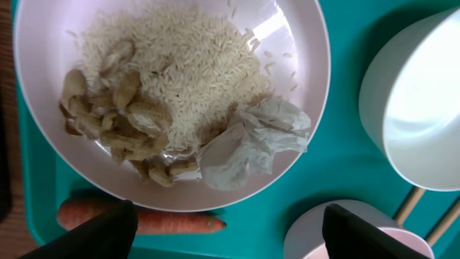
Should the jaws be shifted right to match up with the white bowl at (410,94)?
yes
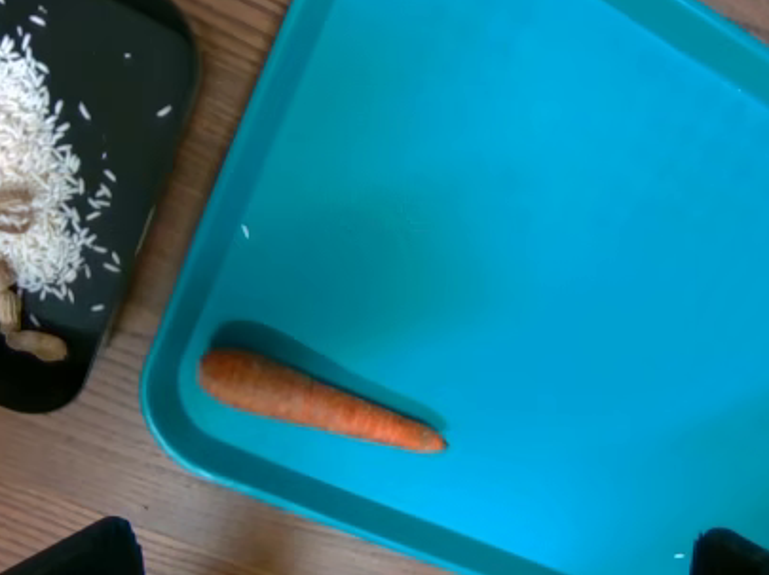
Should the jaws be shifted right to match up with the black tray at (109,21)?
no
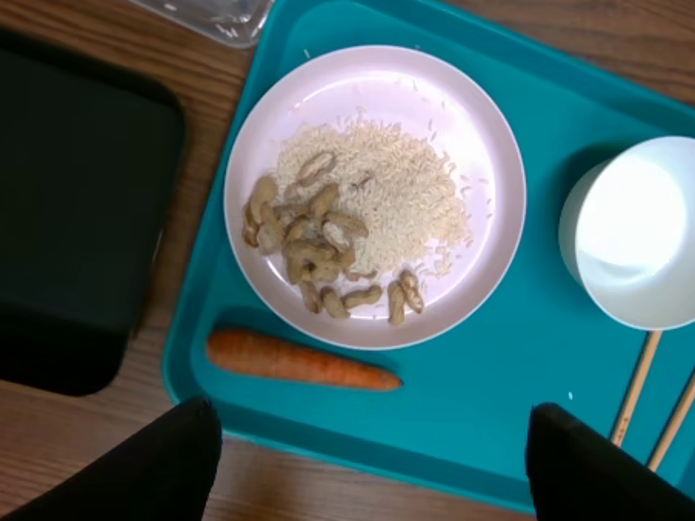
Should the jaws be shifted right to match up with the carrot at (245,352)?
no
